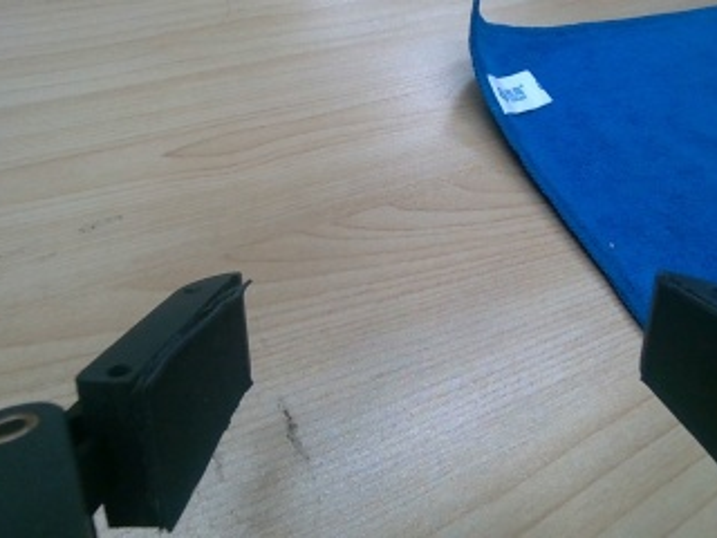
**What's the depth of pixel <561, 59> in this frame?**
It's about 24.5 centimetres away.

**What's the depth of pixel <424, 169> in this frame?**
It's about 19.8 centimetres away.

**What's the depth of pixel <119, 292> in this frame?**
It's about 16.0 centimetres away.

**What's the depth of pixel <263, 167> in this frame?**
It's about 19.3 centimetres away.

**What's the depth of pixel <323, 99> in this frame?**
It's about 21.8 centimetres away.

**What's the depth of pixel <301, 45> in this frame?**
It's about 24.0 centimetres away.

